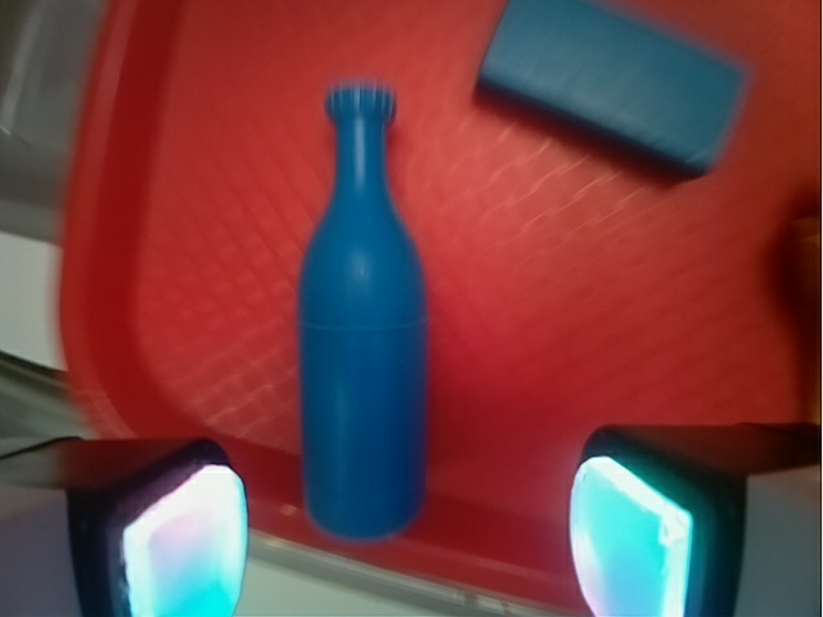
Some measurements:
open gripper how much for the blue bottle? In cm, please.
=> 3.7
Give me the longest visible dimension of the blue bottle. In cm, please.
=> 13.0
